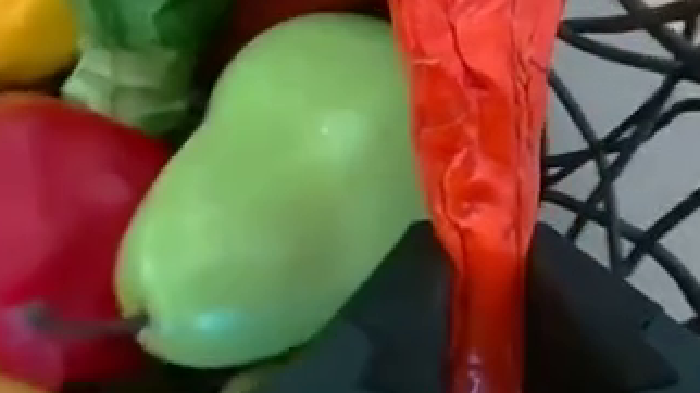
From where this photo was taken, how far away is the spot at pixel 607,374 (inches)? 2.5 inches
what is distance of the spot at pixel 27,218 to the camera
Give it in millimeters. 146 millimeters
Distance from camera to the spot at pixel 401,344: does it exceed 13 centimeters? no
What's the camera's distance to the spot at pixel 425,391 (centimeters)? 6.6 centimeters
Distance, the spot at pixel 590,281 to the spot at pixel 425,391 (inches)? 1.0 inches
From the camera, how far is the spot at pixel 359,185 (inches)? 5.1 inches
